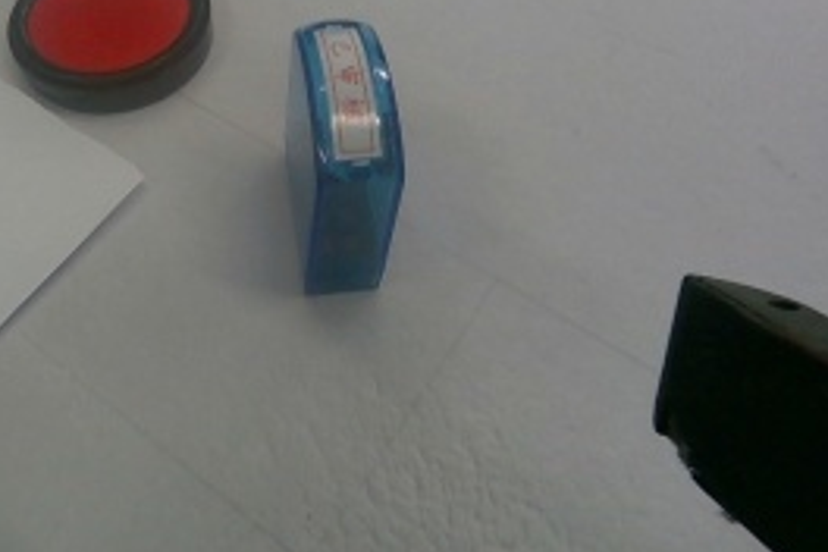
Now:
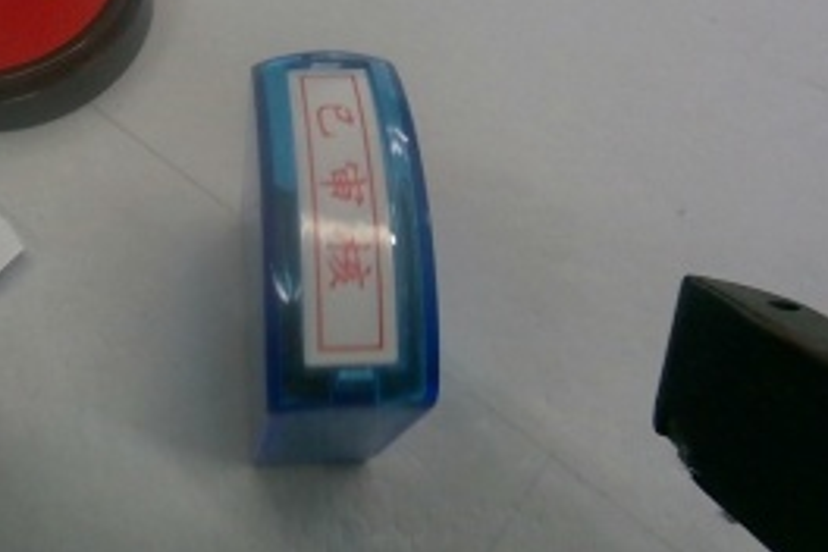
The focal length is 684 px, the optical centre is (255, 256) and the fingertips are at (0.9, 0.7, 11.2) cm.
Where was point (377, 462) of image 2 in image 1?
[385, 289]
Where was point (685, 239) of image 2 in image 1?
[581, 149]
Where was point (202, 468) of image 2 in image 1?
[270, 299]
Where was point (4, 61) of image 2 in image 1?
[120, 64]
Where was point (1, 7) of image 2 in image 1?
[117, 33]
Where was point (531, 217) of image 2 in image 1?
[475, 141]
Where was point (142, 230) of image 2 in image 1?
[219, 165]
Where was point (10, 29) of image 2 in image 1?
[124, 45]
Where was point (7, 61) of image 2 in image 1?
[122, 64]
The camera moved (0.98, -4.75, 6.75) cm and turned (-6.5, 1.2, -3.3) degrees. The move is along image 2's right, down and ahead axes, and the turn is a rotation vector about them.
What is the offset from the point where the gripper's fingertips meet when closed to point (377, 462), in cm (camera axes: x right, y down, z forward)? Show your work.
In image 1: (385, 289)
Lens distortion: small
With the camera's turn undone = (385, 289) rotated by (6.5, -1.2, 3.3) degrees = (370, 218)
Parallax in y = 218 - 462 = -244 px
Pixels from centre = 218 - 256 = -38 px
Depth = (focal length * move down - pixels from centre * move ahead) / parallax = (684 * (-4.75) - (-38) * 6.75) / (-244) = (-3249 - (-256.5)) / (-244) = -2992.5 / (-244) = 12.3 cm
Right of the camera = (x - centre x) * depth / focal length = (377 - 255) * 12.3 / 684 = 2.2 cm
Down from the camera = (y - centre y) * depth / focal length = (462 - 256) * 12.3 / 684 = 3.7 cm
Offset = (right, down, depth) - fingertips = (2.2, 3.7, 12.3) - (0.9, 0.7, 11.2) = (1.3, 3.0, 1.1) cm
Between the fingers? no
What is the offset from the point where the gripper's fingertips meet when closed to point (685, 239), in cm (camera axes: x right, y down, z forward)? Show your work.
In image 1: (581, 149)
Lens distortion: small
With the camera's turn undone = (581, 149) rotated by (6.5, -1.2, 3.3) degrees = (579, 88)
Parallax in y = 88 - 239 = -151 px
Pixels from centre = 88 - 256 = -168 px
Depth = (focal length * move down - pixels from centre * move ahead) / parallax = (684 * (-4.75) - (-168) * 6.75) / (-151) = (-3249 - (-1134)) / (-151) = -2115 / (-151) = 14.0 cm
Right of the camera = (x - centre x) * depth / focal length = (685 - 255) * 14.0 / 684 = 8.8 cm
Down from the camera = (y - centre y) * depth / focal length = (239 - 256) * 14.0 / 684 = -0.3 cm
Offset = (right, down, depth) - fingertips = (8.8, -0.3, 14.0) - (0.9, 0.7, 11.2) = (7.9, -1.0, 2.8) cm
Between the fingers? no
